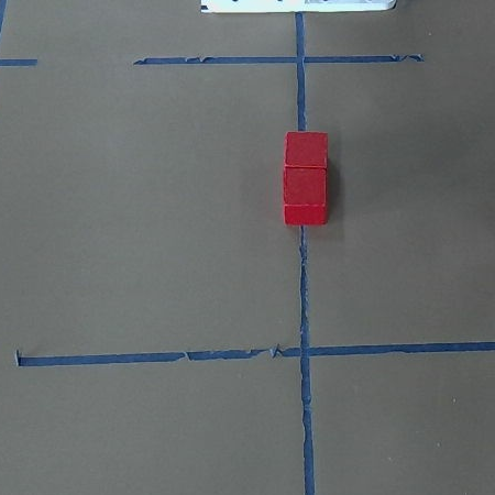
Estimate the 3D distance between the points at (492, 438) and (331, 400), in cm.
17.5
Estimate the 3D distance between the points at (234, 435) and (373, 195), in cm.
32.6
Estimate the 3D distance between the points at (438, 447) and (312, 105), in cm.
45.0
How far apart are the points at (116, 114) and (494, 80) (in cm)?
49.0
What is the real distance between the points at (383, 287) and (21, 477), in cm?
42.9
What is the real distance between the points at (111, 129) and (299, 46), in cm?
26.6
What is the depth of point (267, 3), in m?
1.018
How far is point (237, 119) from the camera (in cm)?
95.5
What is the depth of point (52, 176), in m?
0.908
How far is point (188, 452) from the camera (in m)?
0.784
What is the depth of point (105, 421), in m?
0.793
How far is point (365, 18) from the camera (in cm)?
102.6
